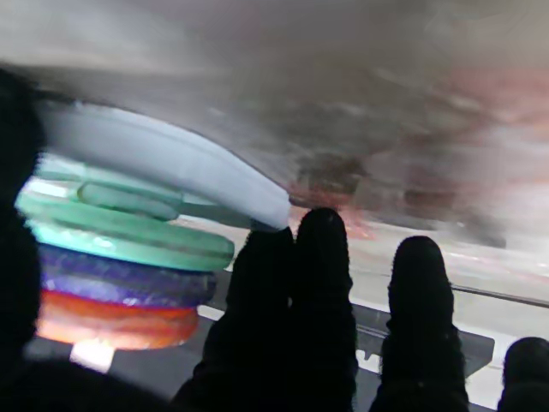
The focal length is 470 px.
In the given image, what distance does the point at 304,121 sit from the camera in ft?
0.26

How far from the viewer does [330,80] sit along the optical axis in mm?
64

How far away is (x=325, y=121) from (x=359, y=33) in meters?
0.03

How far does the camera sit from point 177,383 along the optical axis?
55.6 centimetres

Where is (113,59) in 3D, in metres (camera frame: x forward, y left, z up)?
(0.070, 0.024, 0.022)

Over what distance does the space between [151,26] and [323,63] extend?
0.072 ft

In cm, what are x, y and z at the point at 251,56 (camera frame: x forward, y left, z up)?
(6.1, 0.3, 2.0)

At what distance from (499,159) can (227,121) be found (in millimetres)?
49

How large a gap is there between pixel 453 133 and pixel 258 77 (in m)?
0.03

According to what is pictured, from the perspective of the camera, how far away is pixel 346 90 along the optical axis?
0.07 meters

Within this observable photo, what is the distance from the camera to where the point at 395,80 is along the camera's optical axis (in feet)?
0.20

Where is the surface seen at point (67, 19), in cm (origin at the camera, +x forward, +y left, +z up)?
(6.1, 2.7, 2.4)

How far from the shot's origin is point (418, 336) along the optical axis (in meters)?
0.13

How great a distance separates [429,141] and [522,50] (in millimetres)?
32

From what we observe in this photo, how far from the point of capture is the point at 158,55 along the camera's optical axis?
66 millimetres

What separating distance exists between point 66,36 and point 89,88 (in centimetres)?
1.9

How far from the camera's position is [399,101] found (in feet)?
0.22

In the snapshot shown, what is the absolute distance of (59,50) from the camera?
0.07 metres
